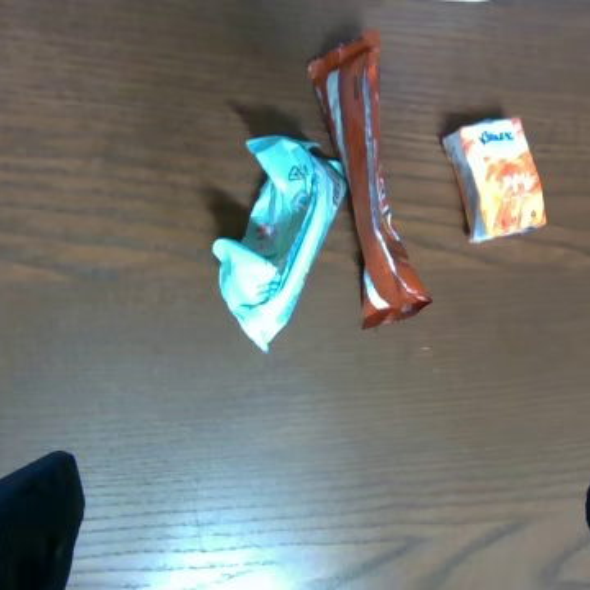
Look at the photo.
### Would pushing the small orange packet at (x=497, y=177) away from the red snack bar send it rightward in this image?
yes

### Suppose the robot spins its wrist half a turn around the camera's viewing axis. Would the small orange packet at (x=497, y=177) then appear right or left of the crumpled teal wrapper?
left

